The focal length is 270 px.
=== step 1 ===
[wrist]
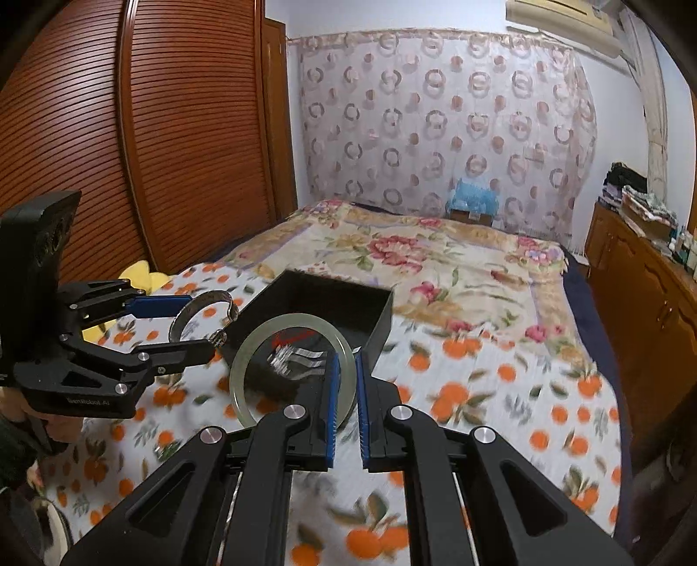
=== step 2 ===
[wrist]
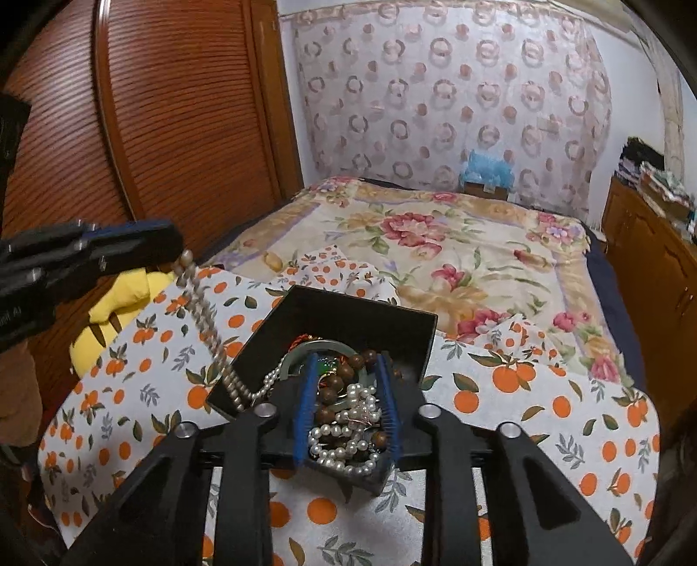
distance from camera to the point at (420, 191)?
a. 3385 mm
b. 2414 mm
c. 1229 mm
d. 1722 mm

c.

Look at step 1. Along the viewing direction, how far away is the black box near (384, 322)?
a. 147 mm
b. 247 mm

b.

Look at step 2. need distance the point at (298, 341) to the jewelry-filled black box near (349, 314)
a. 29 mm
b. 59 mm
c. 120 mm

b.

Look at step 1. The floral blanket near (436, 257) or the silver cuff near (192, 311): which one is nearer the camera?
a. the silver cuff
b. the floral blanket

a.

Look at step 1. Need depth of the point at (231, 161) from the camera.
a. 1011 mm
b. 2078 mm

a.

